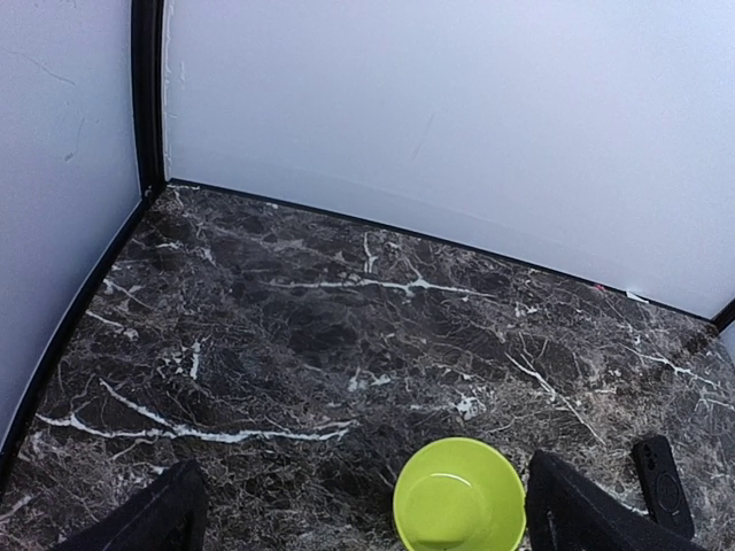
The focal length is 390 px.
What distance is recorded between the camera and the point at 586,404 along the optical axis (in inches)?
15.98

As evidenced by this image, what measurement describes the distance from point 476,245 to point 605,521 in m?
0.540

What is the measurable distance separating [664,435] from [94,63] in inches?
32.60

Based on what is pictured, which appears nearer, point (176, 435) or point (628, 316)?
point (176, 435)

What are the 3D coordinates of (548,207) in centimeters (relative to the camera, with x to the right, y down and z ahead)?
(27.3, -10.0, 51.4)

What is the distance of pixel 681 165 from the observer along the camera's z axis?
1.424ft

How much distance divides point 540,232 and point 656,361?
11.40 inches

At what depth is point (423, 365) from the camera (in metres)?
0.394

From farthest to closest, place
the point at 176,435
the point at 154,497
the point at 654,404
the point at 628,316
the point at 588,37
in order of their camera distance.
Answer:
the point at 628,316 > the point at 654,404 > the point at 588,37 > the point at 176,435 > the point at 154,497

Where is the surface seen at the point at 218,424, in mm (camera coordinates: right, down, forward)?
(-117, 124, 301)

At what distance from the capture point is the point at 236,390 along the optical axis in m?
0.326

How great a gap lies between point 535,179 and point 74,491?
613 mm

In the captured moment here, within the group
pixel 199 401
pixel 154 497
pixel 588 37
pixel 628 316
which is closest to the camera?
pixel 154 497

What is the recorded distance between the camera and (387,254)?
1.627ft

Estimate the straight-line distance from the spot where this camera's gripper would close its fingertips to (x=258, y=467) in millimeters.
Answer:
233

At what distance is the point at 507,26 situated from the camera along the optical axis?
0.354 meters

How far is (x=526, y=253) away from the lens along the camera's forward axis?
0.574 meters

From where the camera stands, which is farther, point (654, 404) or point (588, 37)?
point (654, 404)

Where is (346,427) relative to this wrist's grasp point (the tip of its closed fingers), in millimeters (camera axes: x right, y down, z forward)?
(-13, 78, 237)

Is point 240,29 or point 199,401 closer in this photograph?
point 199,401

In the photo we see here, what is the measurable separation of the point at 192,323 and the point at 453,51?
40.1 cm

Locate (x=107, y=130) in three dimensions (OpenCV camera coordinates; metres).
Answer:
(-0.295, -0.172, 0.377)

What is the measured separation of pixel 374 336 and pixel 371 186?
0.703 feet

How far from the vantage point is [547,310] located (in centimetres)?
50.2

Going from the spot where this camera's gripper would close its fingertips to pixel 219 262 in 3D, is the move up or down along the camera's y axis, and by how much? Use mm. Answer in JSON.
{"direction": "up", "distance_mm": 70}

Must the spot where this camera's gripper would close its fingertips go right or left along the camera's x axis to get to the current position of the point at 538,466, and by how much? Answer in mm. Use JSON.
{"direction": "right", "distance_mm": 44}

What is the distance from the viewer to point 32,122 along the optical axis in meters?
0.244
